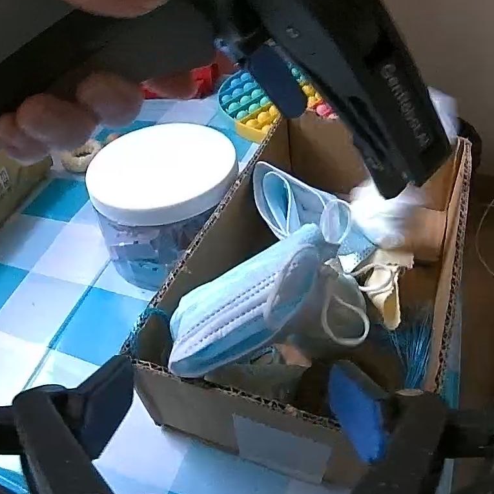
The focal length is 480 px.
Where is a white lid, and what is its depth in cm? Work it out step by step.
Pixel: (165, 174)
Edge pixels: (88, 193), (235, 156)
Size in pixels = √((235 − 88)² + (193 − 156)²) = 152 px
Physical size ≈ 9.5 cm
Depth = focal length × physical size / size in pixels = 480 × 9.5 / 152 = 30.0 cm
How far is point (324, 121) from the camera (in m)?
0.333
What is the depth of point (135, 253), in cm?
30.6
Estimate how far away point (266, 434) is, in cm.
19.5
